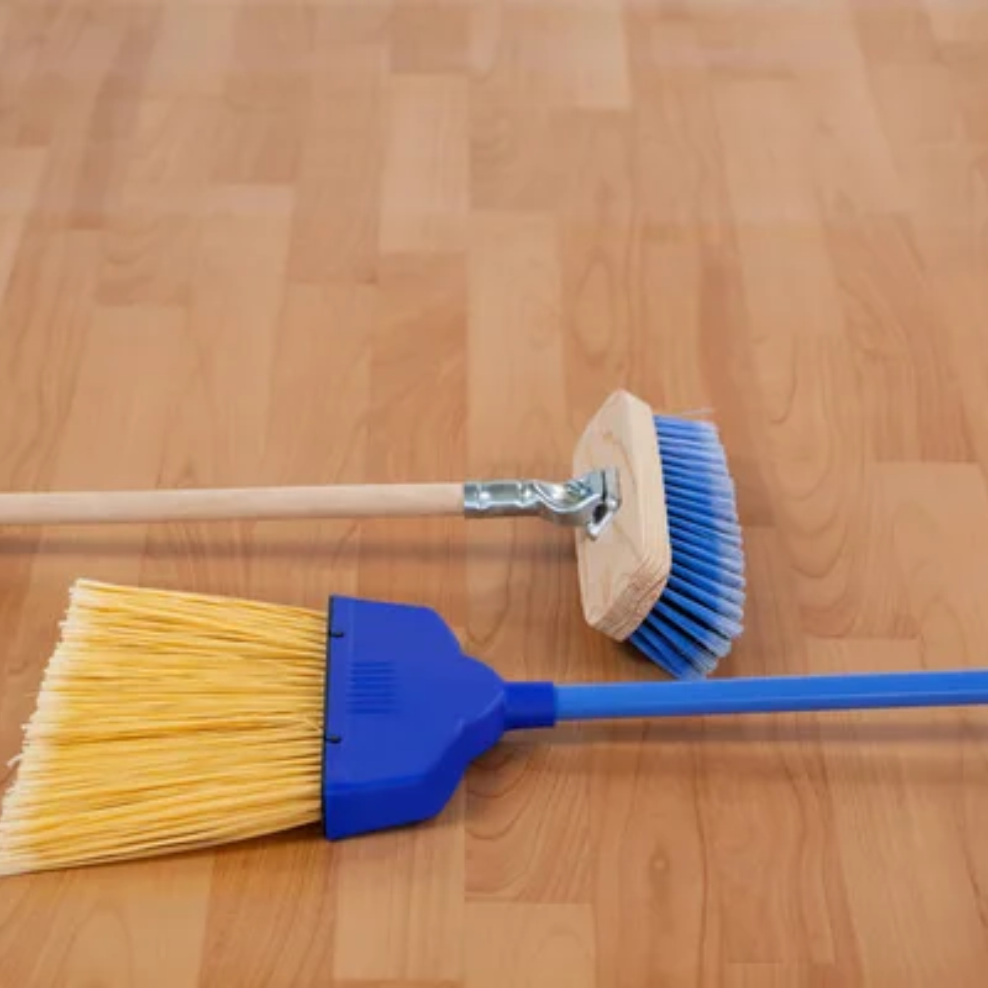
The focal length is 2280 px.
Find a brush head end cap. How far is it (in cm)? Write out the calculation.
Pixel: (636, 522)
Opposite edges: (623, 638), (626, 391)
Apparent size = √((626 − 623)² + (638 − 391)²) = 247 px
Physical size ≈ 16.5 cm
Distance from the camera = focal length × physical size / apparent size = 2280 × 16.5 / 247 = 152.3 cm
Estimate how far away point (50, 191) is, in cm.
197.3
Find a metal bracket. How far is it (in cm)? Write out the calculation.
Pixel: (549, 500)
Opposite edges: (463, 500), (621, 500)
Apparent size = 621 − 463 = 158 px
Physical size ≈ 10.9 cm
Distance from the camera = focal length × physical size / apparent size = 2280 × 10.9 / 158 = 157.3 cm
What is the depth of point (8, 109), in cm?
207.0
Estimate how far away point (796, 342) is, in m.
1.812
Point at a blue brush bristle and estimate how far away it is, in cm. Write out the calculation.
Pixel: (697, 554)
Opposite edges: (695, 678), (700, 423)
Apparent size = √((700 − 695)² + (678 − 423)²) = 255 px
Physical size ≈ 17.3 cm
Distance from the camera = focal length × physical size / apparent size = 2280 × 17.3 / 255 = 154.7 cm
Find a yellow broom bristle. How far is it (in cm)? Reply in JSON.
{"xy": [166, 729], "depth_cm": 147.6}
